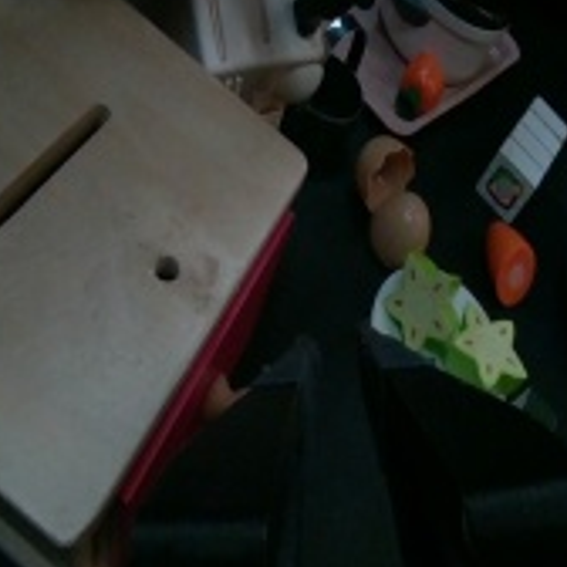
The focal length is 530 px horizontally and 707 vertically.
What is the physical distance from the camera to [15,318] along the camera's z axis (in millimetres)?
228

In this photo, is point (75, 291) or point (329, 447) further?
point (329, 447)

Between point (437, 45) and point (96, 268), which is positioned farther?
point (437, 45)

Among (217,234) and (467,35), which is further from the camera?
(467,35)

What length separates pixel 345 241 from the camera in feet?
1.539

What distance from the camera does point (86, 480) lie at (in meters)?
0.212

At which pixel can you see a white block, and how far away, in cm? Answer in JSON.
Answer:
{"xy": [528, 153], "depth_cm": 51.4}

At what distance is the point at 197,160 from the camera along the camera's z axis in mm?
282

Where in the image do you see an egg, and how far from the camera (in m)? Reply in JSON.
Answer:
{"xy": [393, 173], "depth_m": 0.501}

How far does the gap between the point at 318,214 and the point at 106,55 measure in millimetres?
226

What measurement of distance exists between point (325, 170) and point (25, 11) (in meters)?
0.272

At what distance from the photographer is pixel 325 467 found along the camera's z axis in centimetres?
37.9

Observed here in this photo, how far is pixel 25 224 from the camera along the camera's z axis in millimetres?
245

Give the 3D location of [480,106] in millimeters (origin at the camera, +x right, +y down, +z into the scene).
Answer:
(235, -159, 610)

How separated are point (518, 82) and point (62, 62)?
56.0cm

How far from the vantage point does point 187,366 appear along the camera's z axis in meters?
0.240

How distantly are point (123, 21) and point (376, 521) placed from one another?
0.962 feet

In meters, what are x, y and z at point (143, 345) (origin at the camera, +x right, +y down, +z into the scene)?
(-0.061, 0.020, 0.237)

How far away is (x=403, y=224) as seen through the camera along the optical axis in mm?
450
